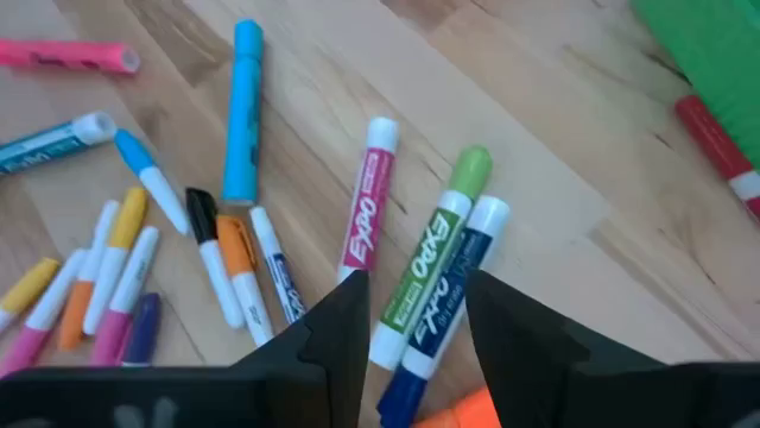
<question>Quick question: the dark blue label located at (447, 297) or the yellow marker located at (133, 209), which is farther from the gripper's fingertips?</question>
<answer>yellow marker</answer>
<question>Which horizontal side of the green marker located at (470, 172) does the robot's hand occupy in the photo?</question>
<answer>left</answer>
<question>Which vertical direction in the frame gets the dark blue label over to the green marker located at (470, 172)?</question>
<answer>up</answer>
